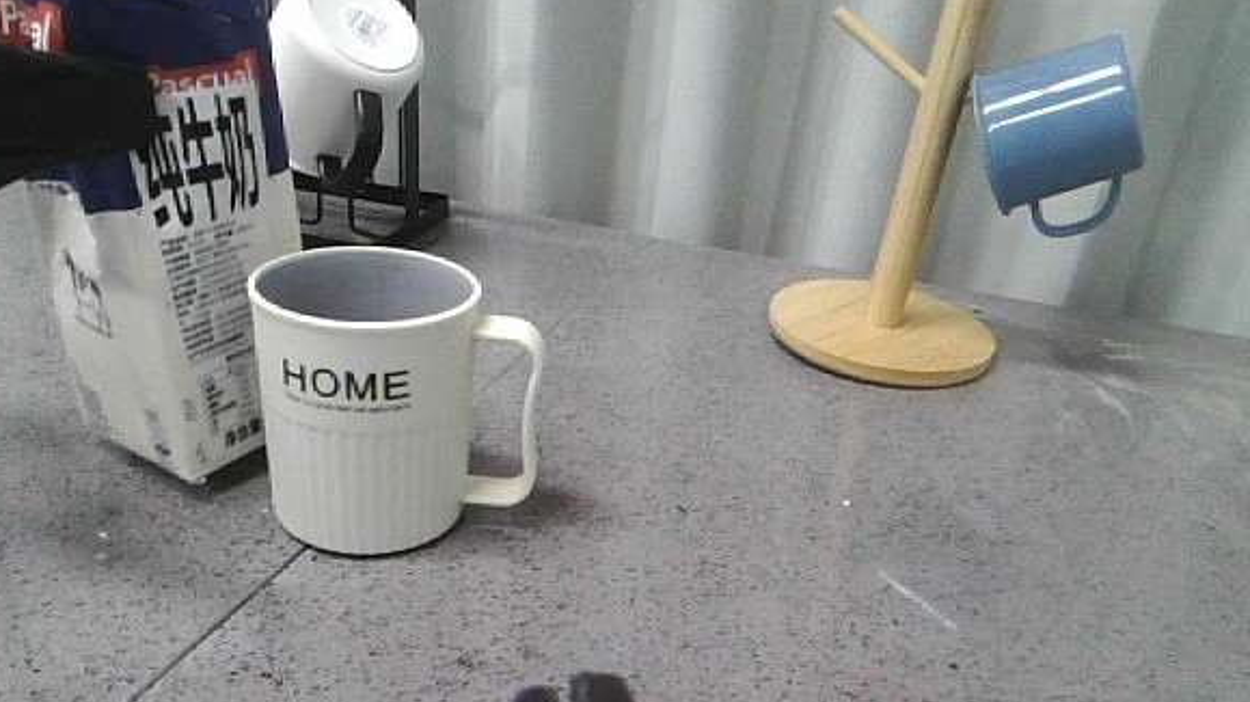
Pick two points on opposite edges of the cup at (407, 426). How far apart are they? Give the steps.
Physical size ~ 11.3 cm
Edges: (388, 249), (421, 543)
Size in the image = sqrt((421 - 388)**2 + (543 - 249)**2) = 296 px
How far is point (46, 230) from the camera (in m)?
0.394
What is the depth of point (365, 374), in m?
0.358
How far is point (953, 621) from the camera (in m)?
0.394
